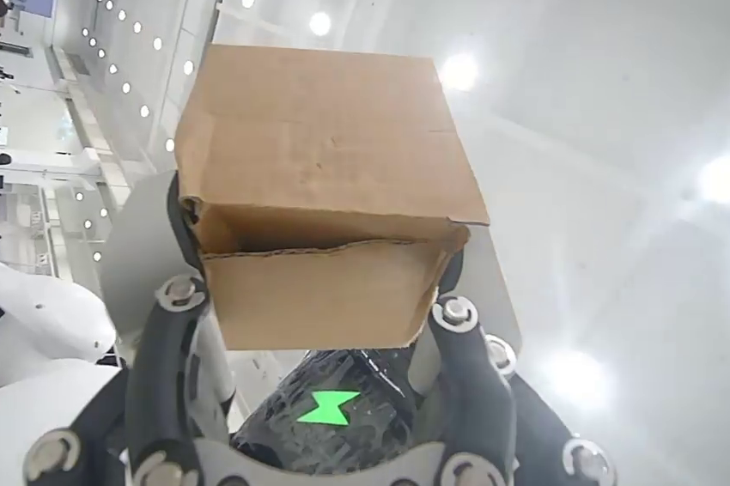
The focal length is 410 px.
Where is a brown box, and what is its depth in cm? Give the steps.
Position in the image: (330, 191)
Endpoints: (181, 197), (480, 194)
Size in the image = sqrt((480 - 181)**2 + (197 - 194)**2) = 299 px
Real size ~ 7.3 cm
Depth = focal length * real size / size in the image = 410 * 7.3 / 299 = 10.0 cm
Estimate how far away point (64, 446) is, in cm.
7.2
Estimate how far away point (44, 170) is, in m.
7.468
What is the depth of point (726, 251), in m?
3.853
